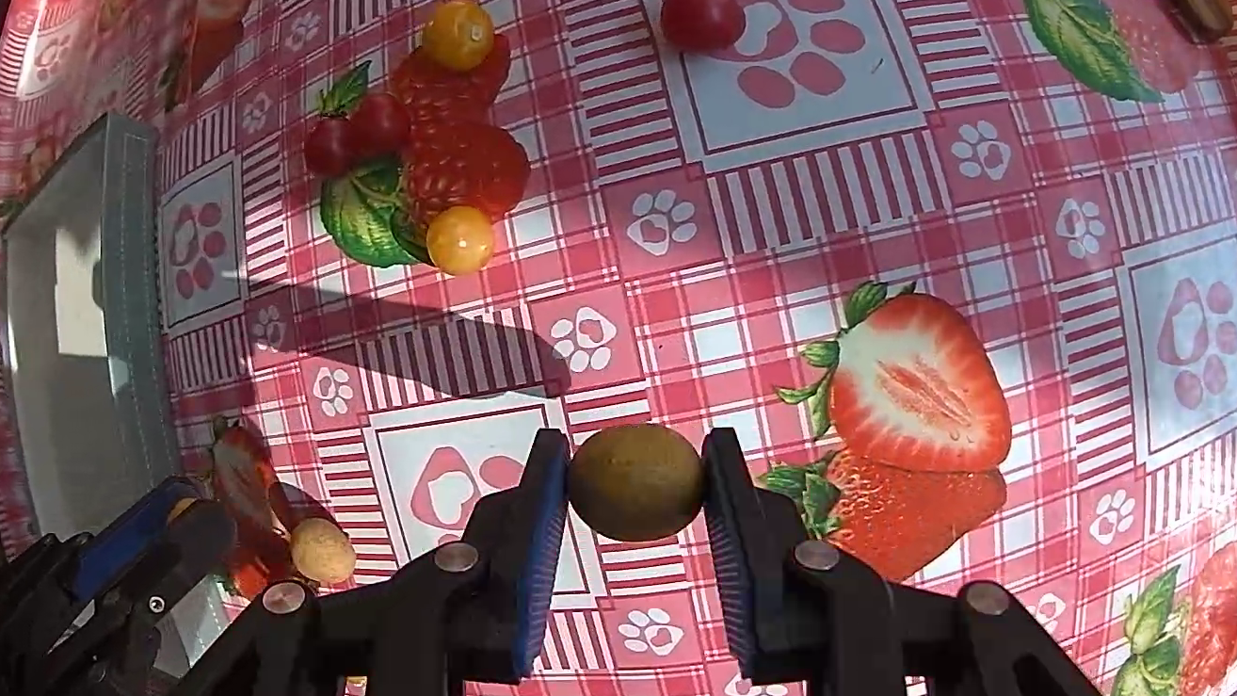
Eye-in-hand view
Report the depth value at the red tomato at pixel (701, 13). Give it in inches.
approx. 5.8 in
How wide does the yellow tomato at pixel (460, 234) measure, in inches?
approx. 0.8 in
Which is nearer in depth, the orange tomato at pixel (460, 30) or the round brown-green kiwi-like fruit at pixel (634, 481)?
the round brown-green kiwi-like fruit
